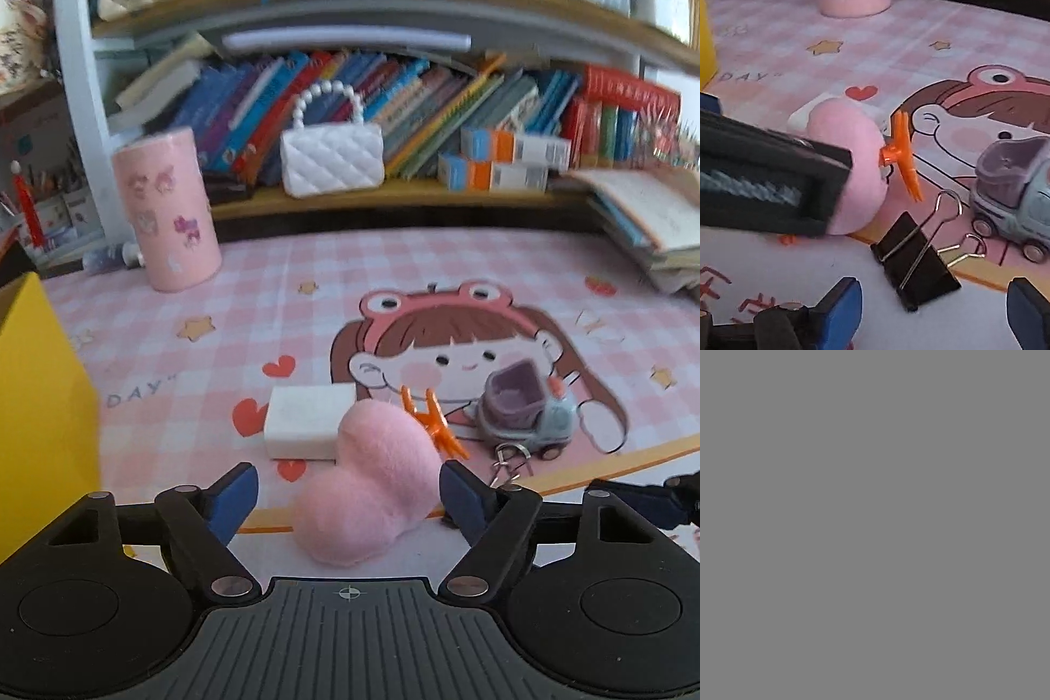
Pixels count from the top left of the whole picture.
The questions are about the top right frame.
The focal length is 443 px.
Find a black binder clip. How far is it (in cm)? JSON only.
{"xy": [915, 256], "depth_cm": 20.1}
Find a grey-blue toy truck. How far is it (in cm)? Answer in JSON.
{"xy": [1028, 188], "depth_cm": 20.1}
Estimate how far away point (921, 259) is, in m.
0.20
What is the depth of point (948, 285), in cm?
19.4
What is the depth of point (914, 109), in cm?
31.8
